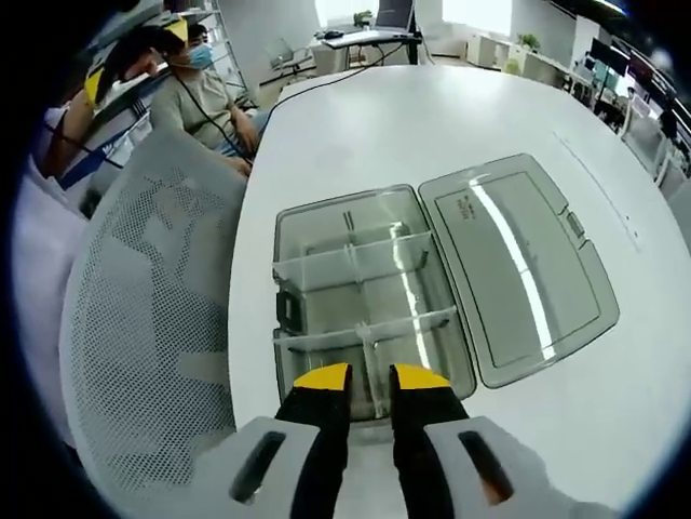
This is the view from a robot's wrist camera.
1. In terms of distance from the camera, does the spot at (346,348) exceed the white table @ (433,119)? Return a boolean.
false
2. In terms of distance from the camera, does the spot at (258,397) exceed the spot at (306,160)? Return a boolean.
false
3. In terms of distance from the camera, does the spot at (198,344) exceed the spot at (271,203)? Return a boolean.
false
